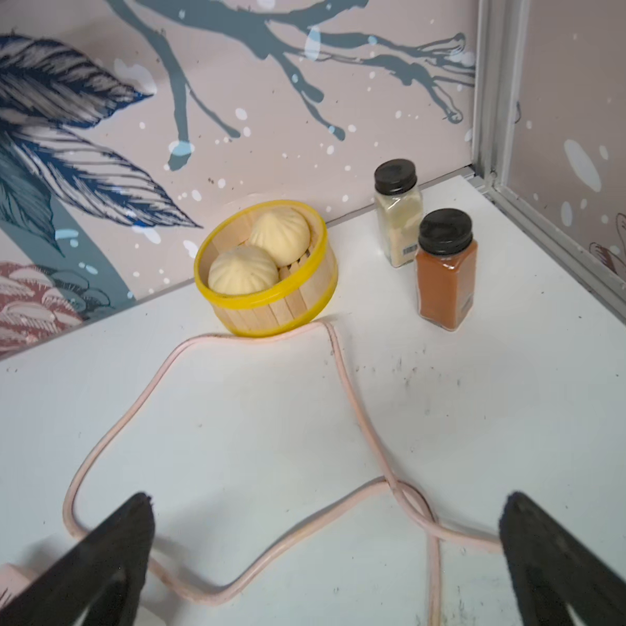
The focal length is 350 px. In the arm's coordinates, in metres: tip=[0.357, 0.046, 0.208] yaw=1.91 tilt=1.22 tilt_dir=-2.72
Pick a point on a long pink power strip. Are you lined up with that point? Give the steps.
Long pink power strip: at (408, 496)
Going straight down, the gripper lands at: (393, 599)
Offset right in the picture ≈ 0.019 m
Offset up in the picture ≈ 0.058 m
Picture right, in the arm's axes = (cos(yaw), sin(yaw)) = (cos(1.91), sin(1.91)) = (-0.333, 0.943)
Picture up, in the arm's axes = (-sin(yaw), cos(yaw)) = (-0.943, -0.333)
Move = offset right × picture right + offset up × picture up = 0.019 × (-0.333, 0.943) + 0.058 × (-0.943, -0.333) = (-0.061, -0.001) m
New position = tip + move = (0.357, 0.046) + (-0.061, -0.001) = (0.296, 0.045) m
Length of the move = √((-0.061)² + (-0.001)²) = 0.061 m
Lined up (within 0.02 m)? 0.061 ≥ 0.02, so no
